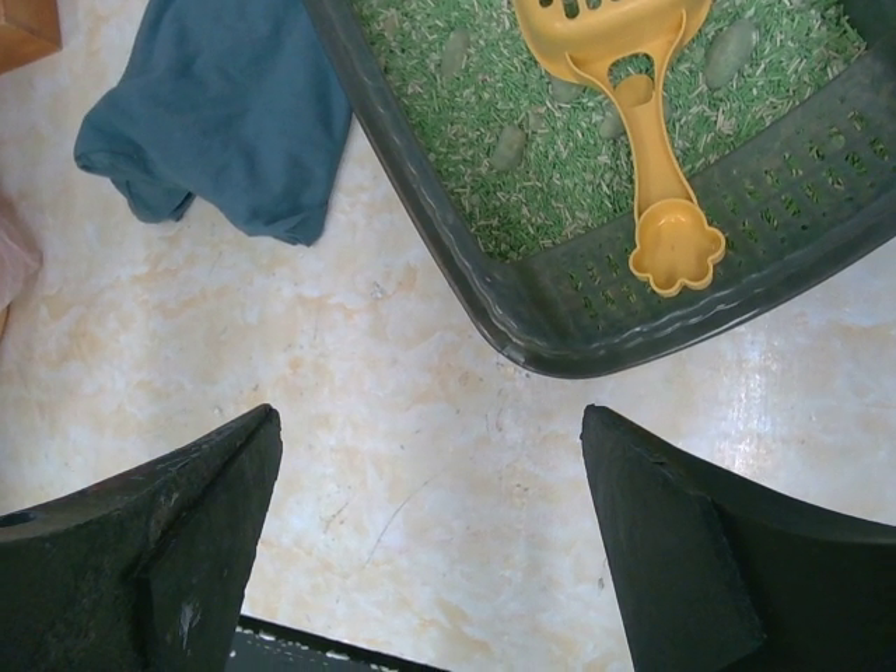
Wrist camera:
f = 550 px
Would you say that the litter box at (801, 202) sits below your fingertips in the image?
Nope.

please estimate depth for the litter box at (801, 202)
Around 25 centimetres.

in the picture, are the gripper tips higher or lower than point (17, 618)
The gripper tips are higher in the picture.

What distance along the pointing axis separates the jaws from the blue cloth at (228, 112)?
30 centimetres forward.

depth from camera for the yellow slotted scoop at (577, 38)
Depth: 28 centimetres.

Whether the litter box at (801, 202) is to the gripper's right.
Yep

